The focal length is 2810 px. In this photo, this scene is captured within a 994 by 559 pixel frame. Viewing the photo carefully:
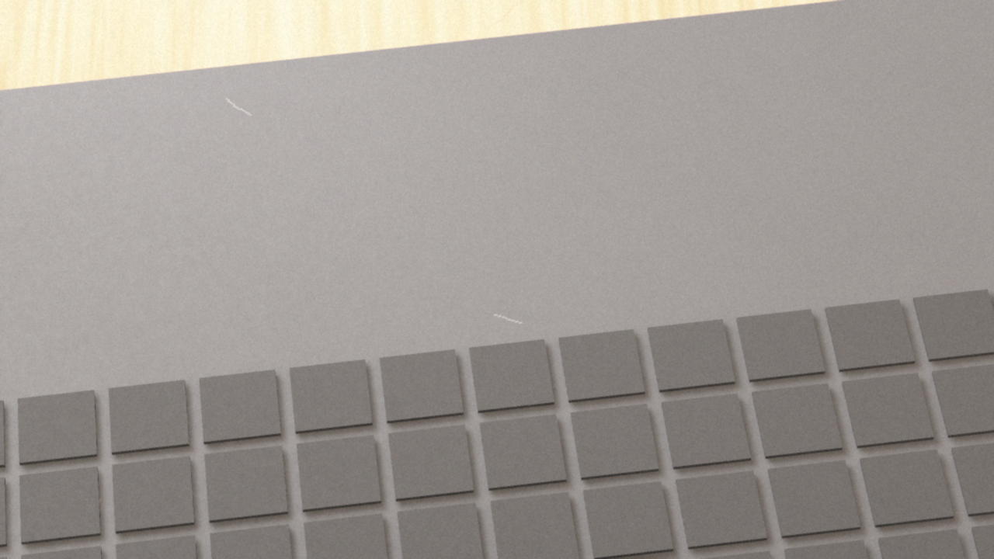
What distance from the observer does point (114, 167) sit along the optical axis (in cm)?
62.4

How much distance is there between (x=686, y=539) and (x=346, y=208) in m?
0.111

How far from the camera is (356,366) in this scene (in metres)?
0.590

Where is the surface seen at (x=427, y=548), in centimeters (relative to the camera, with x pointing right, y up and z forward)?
(-1.4, -5.4, 56.4)

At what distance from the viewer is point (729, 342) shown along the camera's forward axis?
1.943 ft

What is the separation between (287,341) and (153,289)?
0.107ft

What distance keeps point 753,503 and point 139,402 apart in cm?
12.9

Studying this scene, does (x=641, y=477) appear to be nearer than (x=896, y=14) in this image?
Yes

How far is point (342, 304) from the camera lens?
23.64 inches

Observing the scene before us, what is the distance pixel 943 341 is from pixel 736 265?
0.047 metres

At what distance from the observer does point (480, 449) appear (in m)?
0.578

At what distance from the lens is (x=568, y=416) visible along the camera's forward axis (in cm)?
58.2

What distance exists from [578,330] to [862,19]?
10.8cm

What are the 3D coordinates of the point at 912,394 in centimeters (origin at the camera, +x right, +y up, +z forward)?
(8.6, -2.4, 58.2)

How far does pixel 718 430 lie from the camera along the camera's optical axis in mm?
578

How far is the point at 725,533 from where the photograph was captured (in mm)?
564

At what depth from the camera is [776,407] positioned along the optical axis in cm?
58.1

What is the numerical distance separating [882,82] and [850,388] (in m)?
0.084

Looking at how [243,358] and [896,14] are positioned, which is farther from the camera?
[896,14]

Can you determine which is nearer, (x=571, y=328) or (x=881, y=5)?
(x=571, y=328)

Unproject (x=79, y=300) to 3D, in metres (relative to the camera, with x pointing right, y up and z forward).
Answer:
(-0.090, -0.004, 0.603)
